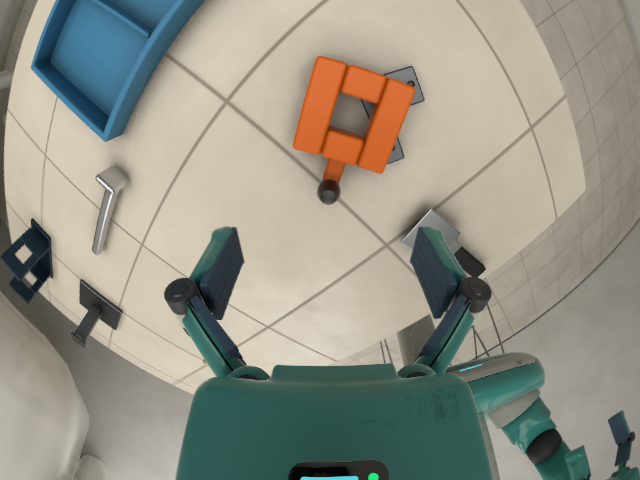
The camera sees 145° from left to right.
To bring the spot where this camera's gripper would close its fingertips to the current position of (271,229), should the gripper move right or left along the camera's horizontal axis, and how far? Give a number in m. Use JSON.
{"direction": "left", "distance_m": 0.051}

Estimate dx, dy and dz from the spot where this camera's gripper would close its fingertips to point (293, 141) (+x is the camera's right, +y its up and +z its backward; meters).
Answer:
(-0.024, 0.075, -0.040)

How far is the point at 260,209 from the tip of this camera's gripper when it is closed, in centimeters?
11.4

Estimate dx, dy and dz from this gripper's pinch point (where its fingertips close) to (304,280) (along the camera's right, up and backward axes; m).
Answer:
(-0.022, -0.043, -0.144)

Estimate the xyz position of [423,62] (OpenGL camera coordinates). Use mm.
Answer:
(80, 138, -151)

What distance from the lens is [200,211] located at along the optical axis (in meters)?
0.229

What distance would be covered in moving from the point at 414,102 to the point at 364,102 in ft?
0.132

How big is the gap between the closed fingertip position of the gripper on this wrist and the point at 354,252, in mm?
125

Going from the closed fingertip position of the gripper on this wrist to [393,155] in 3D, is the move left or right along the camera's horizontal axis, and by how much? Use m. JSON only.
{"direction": "right", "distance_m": 0.056}

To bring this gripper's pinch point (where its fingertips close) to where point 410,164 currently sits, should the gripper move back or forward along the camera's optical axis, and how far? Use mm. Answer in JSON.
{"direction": "forward", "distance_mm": 66}

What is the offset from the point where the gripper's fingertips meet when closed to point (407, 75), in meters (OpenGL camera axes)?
(0.062, 0.127, -0.019)

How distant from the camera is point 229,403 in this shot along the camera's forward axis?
0.148 ft

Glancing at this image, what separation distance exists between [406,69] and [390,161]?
0.256ft

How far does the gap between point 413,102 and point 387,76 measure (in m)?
0.029

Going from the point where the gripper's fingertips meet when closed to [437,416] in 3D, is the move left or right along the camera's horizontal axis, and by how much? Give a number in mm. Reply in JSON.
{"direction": "right", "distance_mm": 21}

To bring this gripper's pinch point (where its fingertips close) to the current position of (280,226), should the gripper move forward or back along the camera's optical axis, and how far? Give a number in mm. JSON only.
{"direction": "forward", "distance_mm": 103}

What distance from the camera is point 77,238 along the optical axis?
0.815 feet

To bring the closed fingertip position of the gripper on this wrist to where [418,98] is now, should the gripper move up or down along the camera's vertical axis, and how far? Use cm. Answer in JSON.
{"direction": "up", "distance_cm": 11.3}

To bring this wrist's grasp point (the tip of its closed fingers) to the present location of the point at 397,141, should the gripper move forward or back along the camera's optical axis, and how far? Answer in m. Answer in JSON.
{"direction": "forward", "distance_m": 0.051}

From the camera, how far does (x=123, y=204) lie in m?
0.222
